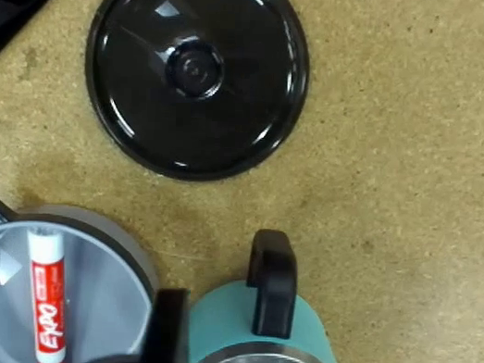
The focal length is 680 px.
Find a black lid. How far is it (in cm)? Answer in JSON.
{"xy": [198, 46], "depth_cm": 36.2}
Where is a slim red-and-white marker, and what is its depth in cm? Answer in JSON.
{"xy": [46, 244], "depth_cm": 36.0}
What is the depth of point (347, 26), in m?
0.378
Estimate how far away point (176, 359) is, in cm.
12.7
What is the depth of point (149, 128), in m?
0.381
